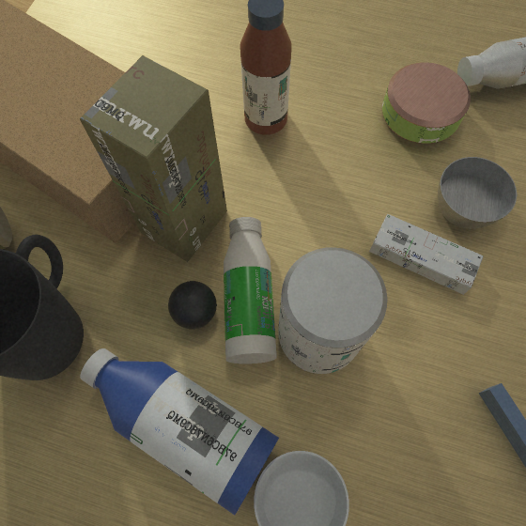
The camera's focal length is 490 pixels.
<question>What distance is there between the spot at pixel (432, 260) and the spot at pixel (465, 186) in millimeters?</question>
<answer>about 100 millimetres</answer>
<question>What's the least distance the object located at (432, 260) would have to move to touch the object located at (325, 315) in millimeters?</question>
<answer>about 58 millimetres</answer>
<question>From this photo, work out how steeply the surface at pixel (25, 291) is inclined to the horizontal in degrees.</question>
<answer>about 85°</answer>
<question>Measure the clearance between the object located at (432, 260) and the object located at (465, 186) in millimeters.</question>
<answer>about 24 millimetres</answer>
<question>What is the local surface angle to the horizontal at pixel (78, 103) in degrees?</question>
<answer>about 0°</answer>
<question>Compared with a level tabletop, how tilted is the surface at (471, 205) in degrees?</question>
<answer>about 0°</answer>
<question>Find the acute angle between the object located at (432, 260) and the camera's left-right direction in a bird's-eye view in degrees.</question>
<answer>about 28°</answer>
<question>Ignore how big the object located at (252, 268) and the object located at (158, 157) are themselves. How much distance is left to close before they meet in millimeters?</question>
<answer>about 18 millimetres</answer>
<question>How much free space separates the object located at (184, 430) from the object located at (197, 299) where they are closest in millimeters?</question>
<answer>about 35 millimetres</answer>
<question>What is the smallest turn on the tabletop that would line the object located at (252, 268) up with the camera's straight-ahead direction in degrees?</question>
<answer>about 2°</answer>
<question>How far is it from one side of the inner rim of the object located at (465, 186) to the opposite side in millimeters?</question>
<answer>about 69 millimetres</answer>
